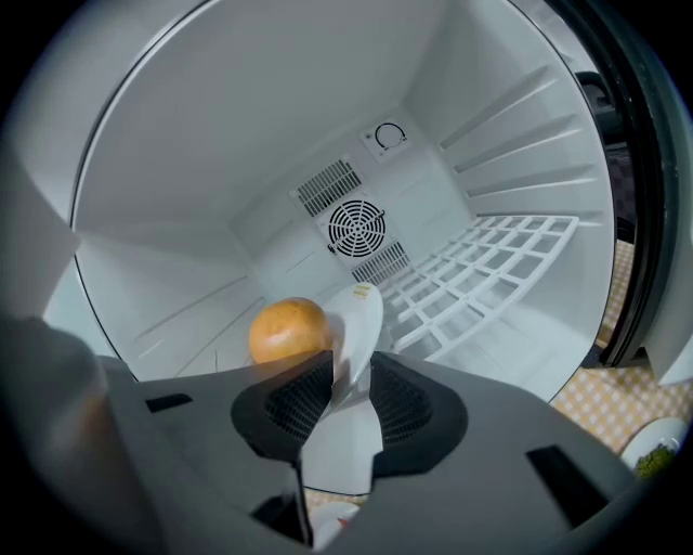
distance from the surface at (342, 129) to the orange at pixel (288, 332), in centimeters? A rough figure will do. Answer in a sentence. distance from the surface at (342, 129) to the orange at pixel (288, 332) is roughly 25 cm
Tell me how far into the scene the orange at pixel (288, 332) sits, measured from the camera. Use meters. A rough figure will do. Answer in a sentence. From the lens, the orange at pixel (288, 332) is about 0.12 m away.
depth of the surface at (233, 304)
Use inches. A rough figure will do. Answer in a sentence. Measured from the camera, the surface at (233, 304) is 7 in away.
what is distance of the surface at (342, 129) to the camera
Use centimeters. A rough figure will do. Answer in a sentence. Seen from the camera, the surface at (342, 129) lies at a depth of 18 cm.
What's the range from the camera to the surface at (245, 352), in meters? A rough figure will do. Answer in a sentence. Relative to the camera, the surface at (245, 352) sits at a depth of 0.16 m.
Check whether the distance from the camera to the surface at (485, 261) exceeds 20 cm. No
